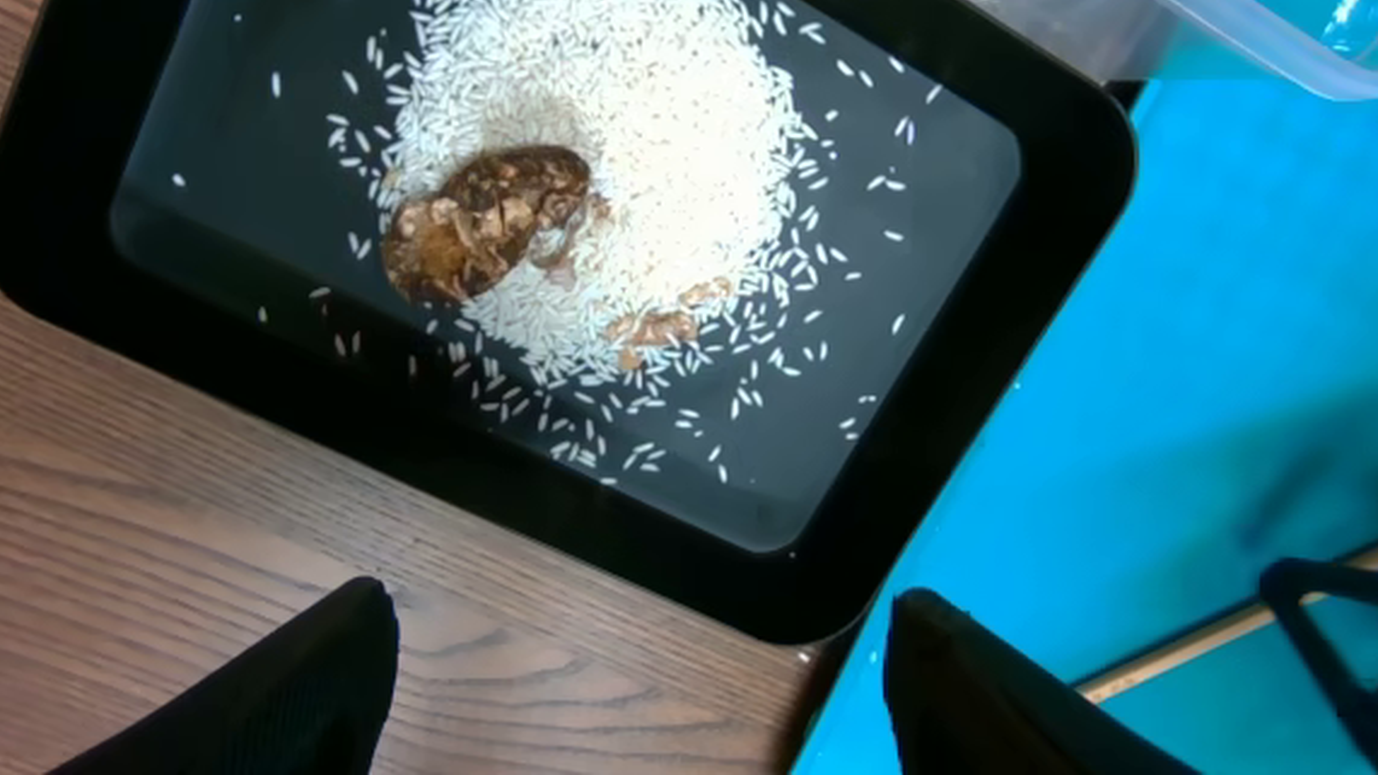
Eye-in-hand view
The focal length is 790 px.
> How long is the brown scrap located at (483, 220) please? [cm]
around 6.7 centimeters
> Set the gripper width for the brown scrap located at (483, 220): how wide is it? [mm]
Maybe 30 millimeters.
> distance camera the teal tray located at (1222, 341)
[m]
Close to 0.270 meters.
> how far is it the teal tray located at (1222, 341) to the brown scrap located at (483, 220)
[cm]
Somewhere around 25.3 centimeters.
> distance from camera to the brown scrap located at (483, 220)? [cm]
22.1 centimeters, roughly.
